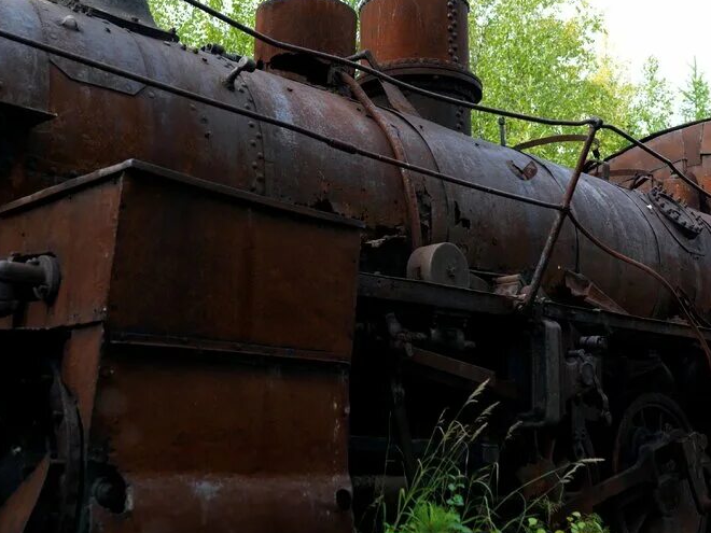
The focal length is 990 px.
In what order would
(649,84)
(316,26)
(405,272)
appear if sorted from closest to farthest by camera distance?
1. (405,272)
2. (316,26)
3. (649,84)

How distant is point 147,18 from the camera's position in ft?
15.0

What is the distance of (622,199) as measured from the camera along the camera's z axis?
6.79 metres

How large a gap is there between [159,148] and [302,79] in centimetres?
165

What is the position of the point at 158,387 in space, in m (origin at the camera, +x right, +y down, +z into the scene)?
(-0.60, 0.37, 3.03)

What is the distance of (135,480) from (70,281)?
2.13ft

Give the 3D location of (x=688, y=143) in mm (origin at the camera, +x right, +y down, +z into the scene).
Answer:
(3175, -1172, 9436)

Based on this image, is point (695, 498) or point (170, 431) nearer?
point (170, 431)

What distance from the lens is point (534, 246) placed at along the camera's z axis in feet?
18.3

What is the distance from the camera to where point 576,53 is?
2090 cm

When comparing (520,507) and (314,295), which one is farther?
(520,507)

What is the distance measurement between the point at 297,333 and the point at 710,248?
4.94 meters

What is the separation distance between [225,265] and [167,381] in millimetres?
444

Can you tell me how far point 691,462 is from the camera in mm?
6229

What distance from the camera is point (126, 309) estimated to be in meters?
2.95

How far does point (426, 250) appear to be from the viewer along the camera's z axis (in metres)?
4.58

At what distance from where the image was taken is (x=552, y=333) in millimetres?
4978

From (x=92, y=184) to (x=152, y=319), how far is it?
0.46 meters

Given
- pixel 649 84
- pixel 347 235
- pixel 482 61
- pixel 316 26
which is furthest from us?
pixel 649 84

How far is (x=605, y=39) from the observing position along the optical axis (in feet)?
96.7

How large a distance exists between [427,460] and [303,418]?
1139 millimetres

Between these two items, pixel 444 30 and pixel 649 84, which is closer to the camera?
pixel 444 30

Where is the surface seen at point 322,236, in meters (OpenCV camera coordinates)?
(-0.12, -0.11, 3.62)
